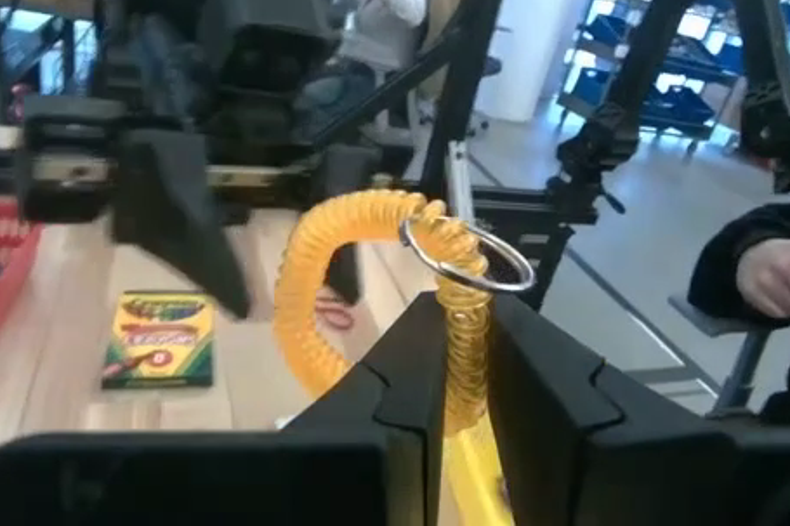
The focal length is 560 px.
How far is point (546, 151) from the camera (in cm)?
402.9
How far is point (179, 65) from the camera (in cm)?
26.6
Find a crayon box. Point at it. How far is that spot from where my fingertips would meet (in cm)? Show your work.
Where the fingertips would meet: at (469, 317), depth ≈ 11.0 cm
Crayon box: at (160, 342), depth ≈ 41.0 cm
Ahead = object depth − fingertip depth = 41.0 − 11.0 = 30.0 cm
Right of the fingertips ≈ -19.8 cm
Down from the fingertips ≈ 7.2 cm
Total distance = √(ahead² + right² + down²) = √(30.0² + (-19.8)² + 7.2²) = 36.7 cm
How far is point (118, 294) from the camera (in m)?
0.463
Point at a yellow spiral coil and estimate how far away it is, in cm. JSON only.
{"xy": [362, 216], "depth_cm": 11.1}
